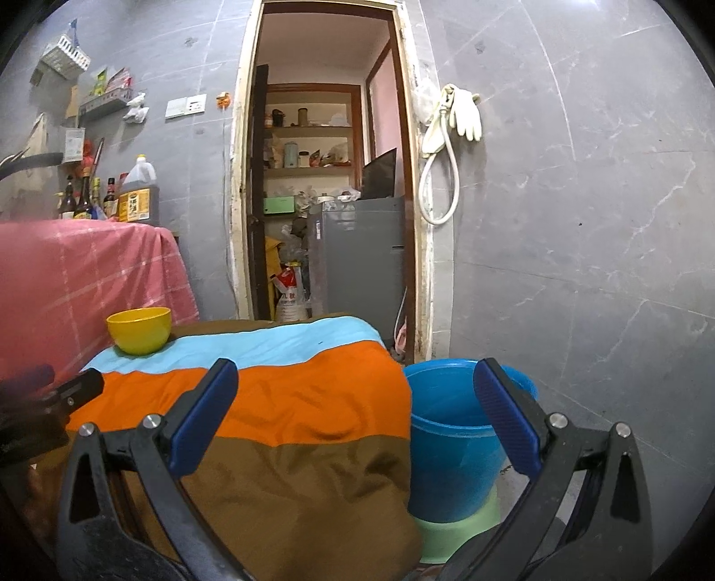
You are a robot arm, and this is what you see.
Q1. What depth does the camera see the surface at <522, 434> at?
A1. 63 mm.

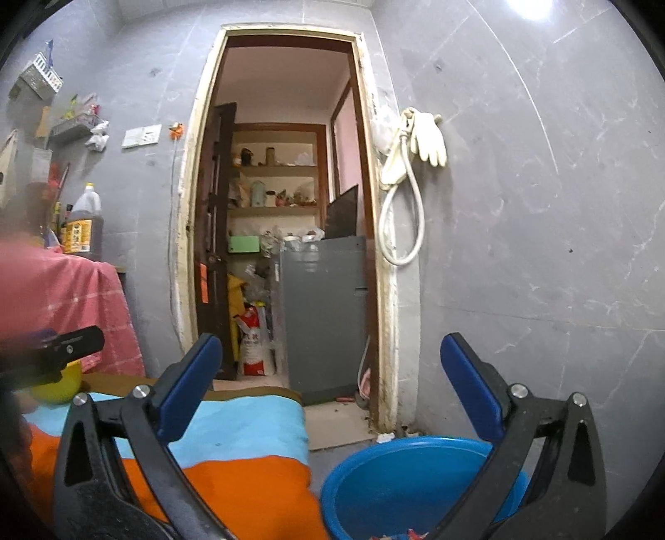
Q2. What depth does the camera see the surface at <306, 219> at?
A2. 2187 mm.

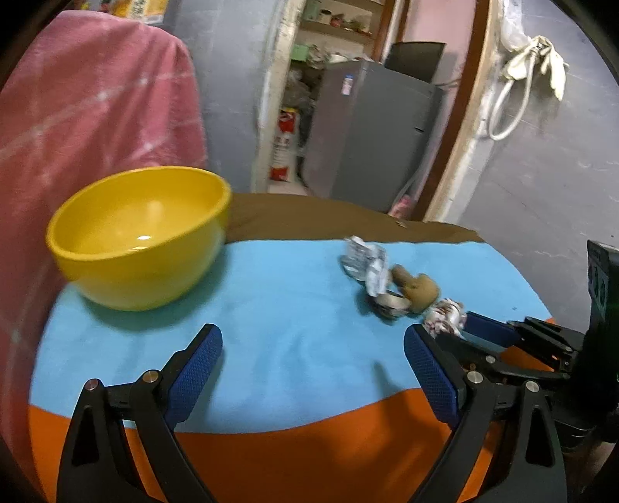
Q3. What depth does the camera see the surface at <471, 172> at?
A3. 732 mm.

